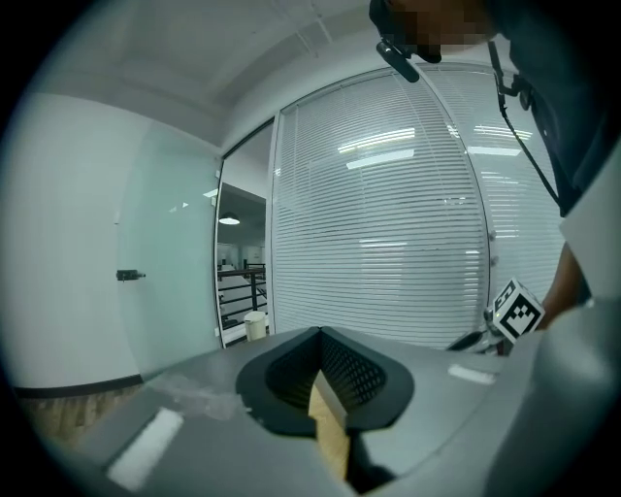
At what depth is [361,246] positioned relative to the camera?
25.51 inches

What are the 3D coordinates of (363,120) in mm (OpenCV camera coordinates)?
(281, -731, 639)

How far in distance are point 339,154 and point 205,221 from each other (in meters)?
1.372

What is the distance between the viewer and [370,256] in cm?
62.8

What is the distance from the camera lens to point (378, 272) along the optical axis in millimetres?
606

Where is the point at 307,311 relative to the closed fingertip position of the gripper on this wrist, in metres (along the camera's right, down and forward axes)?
(-0.041, 0.276, 0.656)

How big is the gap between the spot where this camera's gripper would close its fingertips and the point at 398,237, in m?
0.593

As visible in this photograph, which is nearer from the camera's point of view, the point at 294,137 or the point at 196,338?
the point at 294,137

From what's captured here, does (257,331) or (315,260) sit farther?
(257,331)

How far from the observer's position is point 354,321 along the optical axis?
644mm

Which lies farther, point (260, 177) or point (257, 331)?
point (260, 177)

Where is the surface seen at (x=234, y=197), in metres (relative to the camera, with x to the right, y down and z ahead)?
(-1.356, -0.920, 2.264)

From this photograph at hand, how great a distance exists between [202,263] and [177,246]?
0.299 m

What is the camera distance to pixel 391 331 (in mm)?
559

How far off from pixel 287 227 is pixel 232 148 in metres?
1.251

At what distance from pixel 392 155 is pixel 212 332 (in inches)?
81.94

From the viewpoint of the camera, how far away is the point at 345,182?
689mm

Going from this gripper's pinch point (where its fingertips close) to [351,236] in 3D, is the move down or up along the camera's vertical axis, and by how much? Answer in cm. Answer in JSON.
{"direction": "up", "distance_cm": 12.1}

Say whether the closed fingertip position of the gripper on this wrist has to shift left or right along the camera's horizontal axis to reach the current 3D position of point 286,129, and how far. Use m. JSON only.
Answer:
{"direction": "left", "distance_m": 0.204}

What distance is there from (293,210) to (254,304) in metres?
1.796

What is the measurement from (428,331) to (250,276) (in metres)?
2.094

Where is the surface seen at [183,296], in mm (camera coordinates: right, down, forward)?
(-1183, 419, 1053)

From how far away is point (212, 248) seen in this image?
1.345 meters

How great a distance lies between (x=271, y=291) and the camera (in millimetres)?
876

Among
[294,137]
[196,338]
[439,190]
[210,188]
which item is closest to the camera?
[439,190]

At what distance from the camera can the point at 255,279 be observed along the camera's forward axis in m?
2.129

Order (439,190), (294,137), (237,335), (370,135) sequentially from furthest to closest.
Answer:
(237,335) → (294,137) → (370,135) → (439,190)
